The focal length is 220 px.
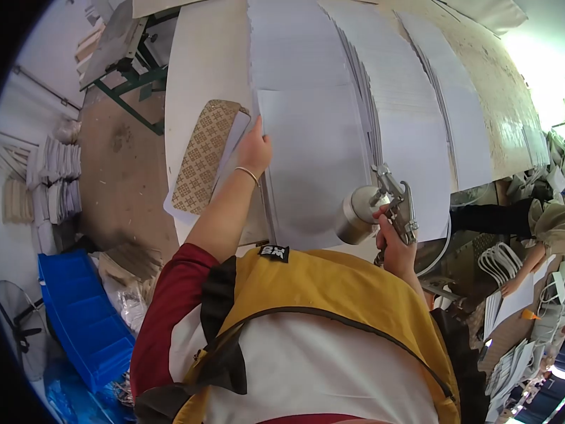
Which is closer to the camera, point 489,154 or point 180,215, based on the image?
point 180,215

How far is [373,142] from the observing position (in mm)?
537

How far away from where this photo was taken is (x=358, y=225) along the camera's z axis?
0.40m

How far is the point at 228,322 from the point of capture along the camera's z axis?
184mm

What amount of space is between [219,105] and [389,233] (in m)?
0.52

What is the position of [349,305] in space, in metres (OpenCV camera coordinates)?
(0.071, 0.105, 0.218)

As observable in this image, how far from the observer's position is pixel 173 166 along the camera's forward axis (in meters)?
0.52

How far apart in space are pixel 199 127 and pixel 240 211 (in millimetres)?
302

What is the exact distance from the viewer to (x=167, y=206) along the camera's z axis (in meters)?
0.52

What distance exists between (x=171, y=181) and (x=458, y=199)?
1830mm

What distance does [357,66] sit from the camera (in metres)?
0.51

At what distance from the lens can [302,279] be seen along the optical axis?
24.0cm

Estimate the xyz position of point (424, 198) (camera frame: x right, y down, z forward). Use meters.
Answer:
(0.407, -0.039, 0.528)

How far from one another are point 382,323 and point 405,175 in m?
0.44

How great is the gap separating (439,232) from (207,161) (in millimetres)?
728

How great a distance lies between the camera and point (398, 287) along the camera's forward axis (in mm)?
240

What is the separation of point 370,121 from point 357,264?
16.67 inches

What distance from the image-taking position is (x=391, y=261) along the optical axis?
1.020ft

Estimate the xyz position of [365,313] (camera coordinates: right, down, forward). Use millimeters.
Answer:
(88, 113, 208)
